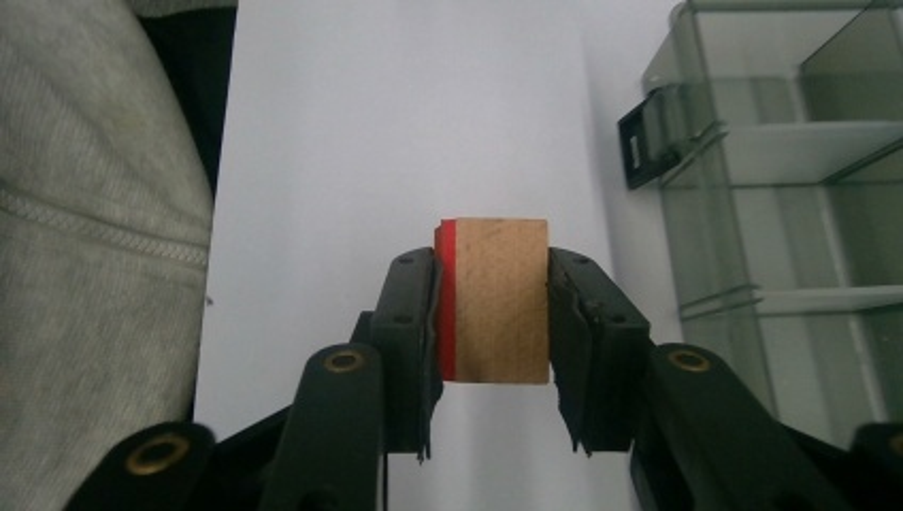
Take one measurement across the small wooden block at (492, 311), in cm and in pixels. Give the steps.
Actual size ≈ 3.2 cm
Opposite edges: (491, 219), (494, 381)
Size in pixels = √((494 − 491)² + (381 − 219)²) = 162 px
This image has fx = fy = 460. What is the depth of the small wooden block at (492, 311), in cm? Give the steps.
Distance from the camera = focal length × actual size / size in pixels = 460 × 3.2 / 162 = 9.1 cm
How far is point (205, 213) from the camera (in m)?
0.22
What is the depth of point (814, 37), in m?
0.16
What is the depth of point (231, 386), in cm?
15.3
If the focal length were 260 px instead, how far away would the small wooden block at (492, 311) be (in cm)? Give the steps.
Distance from the camera = focal length × actual size / size in pixels = 260 × 3.2 / 162 = 5.1 cm
